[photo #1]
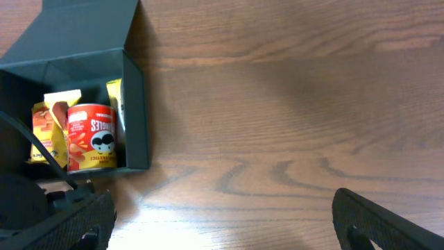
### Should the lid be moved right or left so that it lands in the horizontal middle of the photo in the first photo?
Right

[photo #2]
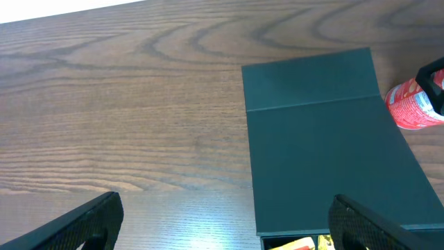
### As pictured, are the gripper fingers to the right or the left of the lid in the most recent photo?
Left

